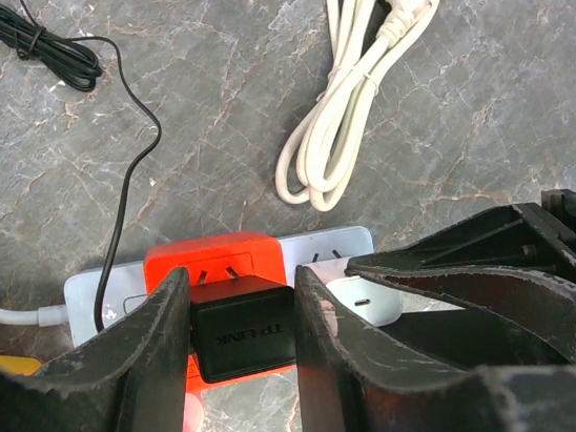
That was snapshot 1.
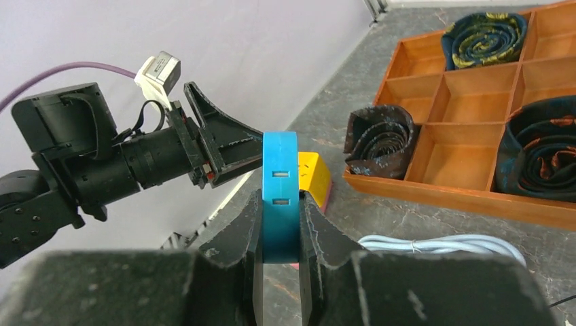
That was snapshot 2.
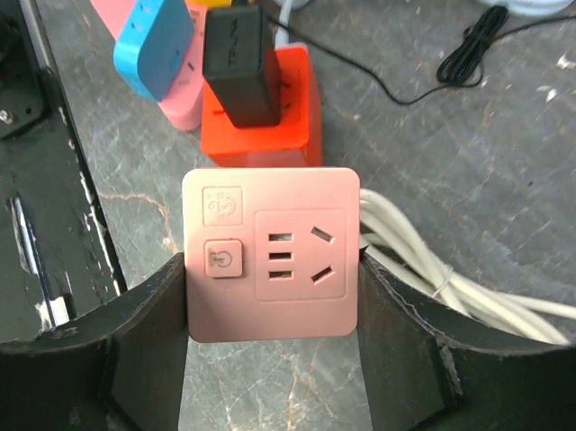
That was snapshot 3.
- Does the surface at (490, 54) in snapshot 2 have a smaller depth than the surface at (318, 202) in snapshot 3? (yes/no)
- No
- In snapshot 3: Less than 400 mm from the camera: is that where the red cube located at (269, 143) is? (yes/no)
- Yes
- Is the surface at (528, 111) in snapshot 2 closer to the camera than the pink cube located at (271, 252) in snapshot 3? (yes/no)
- No
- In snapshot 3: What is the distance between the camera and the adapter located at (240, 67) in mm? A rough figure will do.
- ~157 mm
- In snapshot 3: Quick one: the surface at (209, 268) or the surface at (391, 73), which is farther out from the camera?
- The surface at (391, 73)
